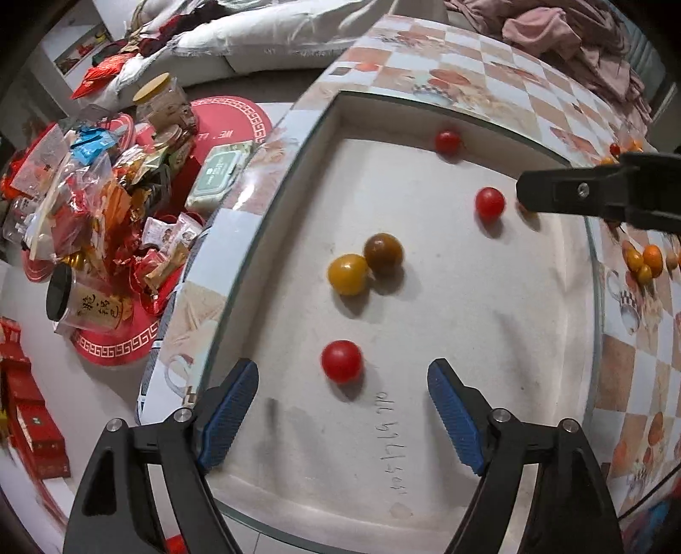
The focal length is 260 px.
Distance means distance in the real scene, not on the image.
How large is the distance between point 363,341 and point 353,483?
83mm

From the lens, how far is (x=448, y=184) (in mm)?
172

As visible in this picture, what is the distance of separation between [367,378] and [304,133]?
20.3 cm

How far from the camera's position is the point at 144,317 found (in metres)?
0.377

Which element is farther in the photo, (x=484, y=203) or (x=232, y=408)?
(x=484, y=203)

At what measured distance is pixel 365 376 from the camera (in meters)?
0.135

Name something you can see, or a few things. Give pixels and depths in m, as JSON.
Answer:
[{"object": "yellow tomato", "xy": [348, 274], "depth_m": 0.134}, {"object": "red tomato", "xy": [342, 360], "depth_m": 0.122}, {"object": "shallow white tray", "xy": [489, 341], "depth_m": 0.136}]

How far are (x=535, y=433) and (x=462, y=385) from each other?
3.6cm

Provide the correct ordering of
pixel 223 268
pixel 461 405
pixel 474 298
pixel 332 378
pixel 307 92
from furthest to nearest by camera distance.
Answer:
pixel 307 92
pixel 223 268
pixel 474 298
pixel 332 378
pixel 461 405

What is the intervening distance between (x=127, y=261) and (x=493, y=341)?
1.697 feet

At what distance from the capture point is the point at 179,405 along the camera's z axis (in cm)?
14.1

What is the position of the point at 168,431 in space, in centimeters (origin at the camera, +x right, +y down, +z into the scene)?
(-5.6, 4.5, 6.1)

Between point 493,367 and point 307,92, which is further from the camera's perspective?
point 307,92

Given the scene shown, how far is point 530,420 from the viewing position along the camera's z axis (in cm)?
11.9

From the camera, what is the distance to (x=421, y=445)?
0.121 m

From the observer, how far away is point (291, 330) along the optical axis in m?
0.147

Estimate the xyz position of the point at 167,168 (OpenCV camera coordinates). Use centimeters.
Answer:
(-31.0, -21.6, 35.2)

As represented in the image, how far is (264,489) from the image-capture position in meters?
0.119
